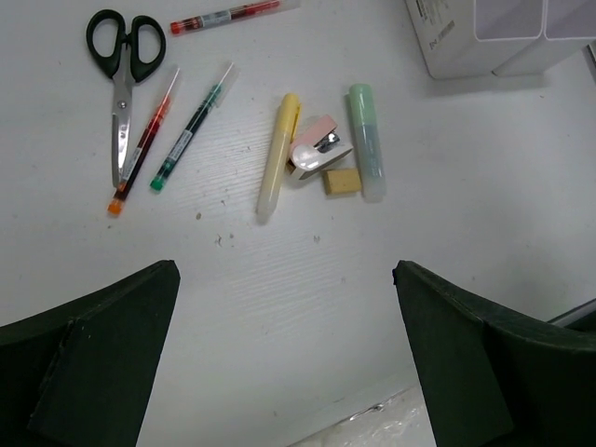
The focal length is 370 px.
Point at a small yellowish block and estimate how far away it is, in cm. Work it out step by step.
Pixel: (340, 182)
Opposite edges: (325, 183), (360, 180)
Apparent span = sqrt((360 - 325)**2 + (183 - 180)**2) = 35 px
True span ~ 3.5 cm
Distance = focal length * true span / apparent span = 370 * 3.5 / 35 = 37.0 cm
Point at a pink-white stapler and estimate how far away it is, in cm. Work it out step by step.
Pixel: (315, 149)
Opposite edges: (303, 134), (324, 166)
Apparent span = sqrt((324 - 303)**2 + (166 - 134)**2) = 38 px
True span ~ 3.6 cm
Distance = focal length * true span / apparent span = 370 * 3.6 / 38 = 35.1 cm
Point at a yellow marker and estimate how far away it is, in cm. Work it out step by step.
Pixel: (289, 115)
Opposite edges: (262, 219), (293, 94)
Apparent span = sqrt((293 - 262)**2 + (219 - 94)**2) = 129 px
True span ~ 11.9 cm
Distance = focal length * true span / apparent span = 370 * 11.9 / 129 = 34.1 cm
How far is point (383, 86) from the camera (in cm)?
39.5
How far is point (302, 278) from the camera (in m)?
0.33
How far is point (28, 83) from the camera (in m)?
0.29
